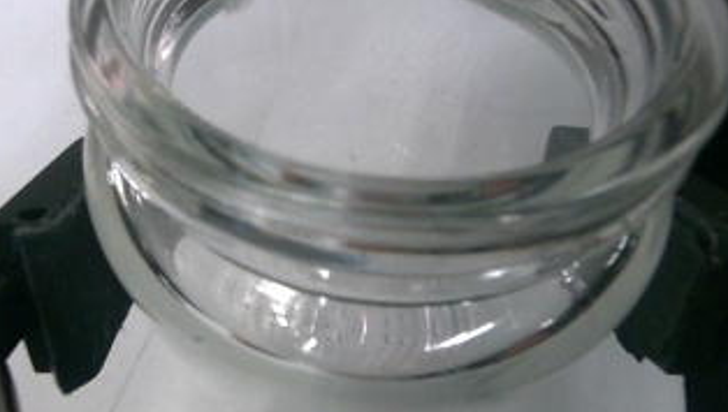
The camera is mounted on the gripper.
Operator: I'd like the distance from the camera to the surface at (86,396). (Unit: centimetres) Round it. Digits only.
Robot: 17
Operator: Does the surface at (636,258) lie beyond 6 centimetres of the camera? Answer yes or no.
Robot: yes
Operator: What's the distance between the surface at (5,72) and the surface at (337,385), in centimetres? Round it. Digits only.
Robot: 26
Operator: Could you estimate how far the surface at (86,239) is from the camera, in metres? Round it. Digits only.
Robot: 0.08
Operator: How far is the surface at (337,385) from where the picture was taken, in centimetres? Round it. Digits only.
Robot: 7
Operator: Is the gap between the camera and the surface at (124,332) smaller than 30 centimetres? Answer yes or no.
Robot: yes
